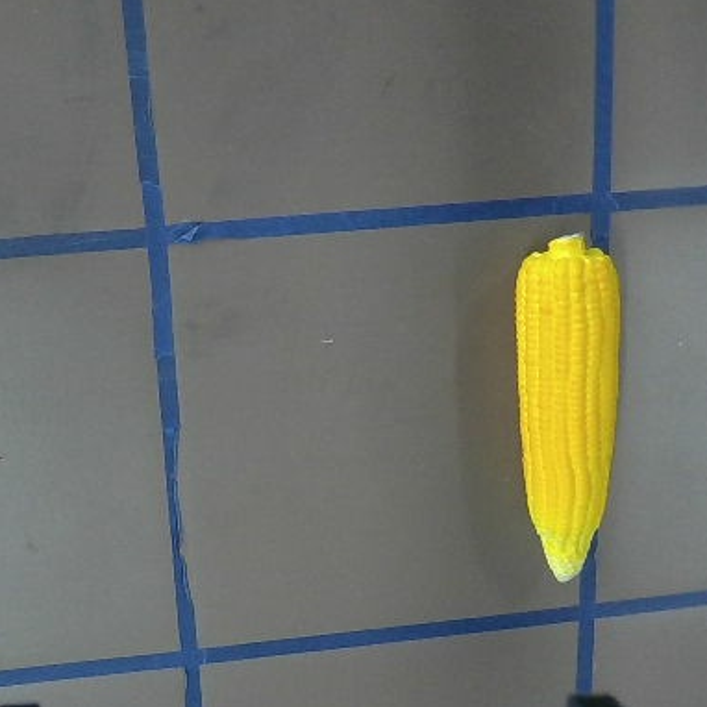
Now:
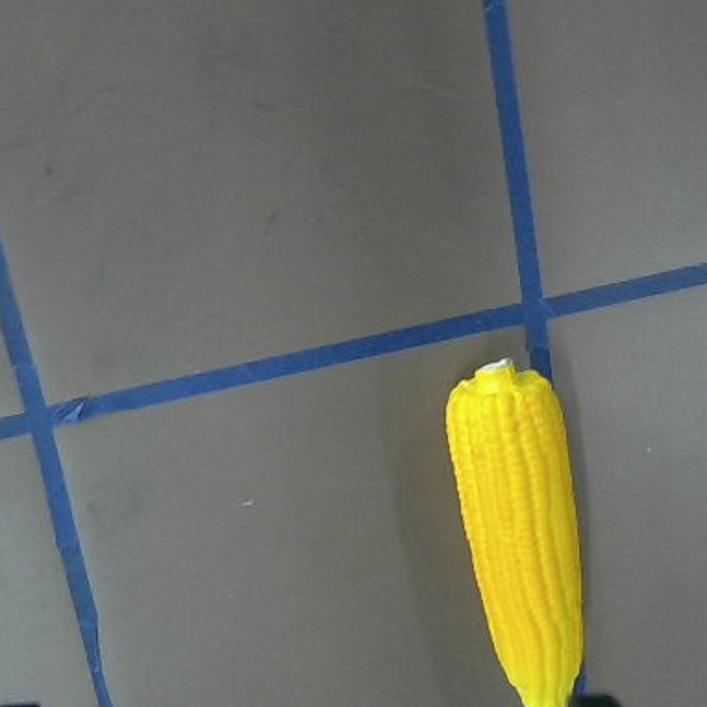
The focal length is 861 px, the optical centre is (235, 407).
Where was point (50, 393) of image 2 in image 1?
[171, 213]
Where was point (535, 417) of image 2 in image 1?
[601, 282]
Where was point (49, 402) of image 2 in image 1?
[168, 222]
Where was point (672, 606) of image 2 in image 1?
[680, 488]
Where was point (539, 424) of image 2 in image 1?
[603, 289]
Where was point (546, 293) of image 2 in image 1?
[614, 188]
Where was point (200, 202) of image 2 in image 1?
[330, 58]
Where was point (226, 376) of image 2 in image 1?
[327, 220]
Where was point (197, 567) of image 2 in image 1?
[274, 393]
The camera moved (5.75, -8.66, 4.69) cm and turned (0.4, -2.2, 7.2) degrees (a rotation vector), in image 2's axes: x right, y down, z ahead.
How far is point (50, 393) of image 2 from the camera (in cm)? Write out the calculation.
In image 1: (171, 213)
Lens distortion: small
With the camera's turn undone = (171, 213) rotated by (-0.4, 2.2, -7.2) degrees = (181, 227)
Shift in y = 227 − 393 = -166 px
Pixels from centre = 227 − 407 = -180 px
Depth = (focal length × move down − pixels from centre × move ahead) / shift = (861 × (-8.66) − (-180) × 4.69) / (-166) = (-7456.26 − (-844.2)) / (-166) = -6612.06 / (-166) = 39.8 cm
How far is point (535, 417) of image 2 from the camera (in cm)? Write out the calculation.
In image 1: (601, 282)
Lens distortion: small
With the camera's turn undone = (601, 282) rotated by (-0.4, 2.2, -7.2) degrees = (622, 238)
Shift in y = 238 − 417 = -179 px
Pixels from centre = 238 − 407 = -169 px
Depth = (focal length × move down − pixels from centre × move ahead) / shift = (861 × (-8.66) − (-169) × 4.69) / (-179) = (-7456.26 − (-792.61)) / (-179) = -6663.65 / (-179) = 37.2 cm
